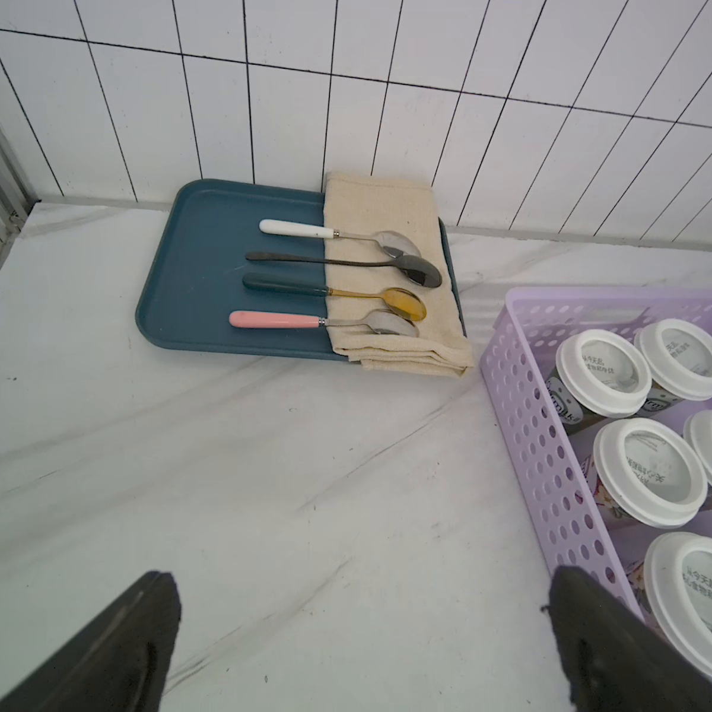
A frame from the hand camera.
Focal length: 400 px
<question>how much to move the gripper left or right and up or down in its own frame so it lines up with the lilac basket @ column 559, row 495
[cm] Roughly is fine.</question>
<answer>In the gripper frame, pointing the fingers straight at the lilac basket @ column 559, row 495 calls for a shift of 15 centimetres right and 12 centimetres down.</answer>
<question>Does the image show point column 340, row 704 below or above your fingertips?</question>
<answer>Point column 340, row 704 appears below the fingertips in the image.</answer>
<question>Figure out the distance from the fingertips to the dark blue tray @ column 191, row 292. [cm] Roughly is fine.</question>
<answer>Close to 35 centimetres.</answer>
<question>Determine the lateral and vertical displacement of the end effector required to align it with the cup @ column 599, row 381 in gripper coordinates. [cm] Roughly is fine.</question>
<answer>To line the gripper up with the cup @ column 599, row 381 in its own frame, it should move 18 centimetres right and 6 centimetres down.</answer>
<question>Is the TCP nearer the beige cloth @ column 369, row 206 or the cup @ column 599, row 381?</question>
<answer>Pretty sure it's the cup.</answer>
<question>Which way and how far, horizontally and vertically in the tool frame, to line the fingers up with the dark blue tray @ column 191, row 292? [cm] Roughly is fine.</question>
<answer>Move the gripper 15 centimetres left and 3 centimetres down.</answer>
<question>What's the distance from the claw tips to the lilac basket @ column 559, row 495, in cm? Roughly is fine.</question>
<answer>About 24 centimetres.</answer>
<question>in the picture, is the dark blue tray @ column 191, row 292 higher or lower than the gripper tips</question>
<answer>In the picture, the dark blue tray @ column 191, row 292 appears higher than the gripper tips.</answer>
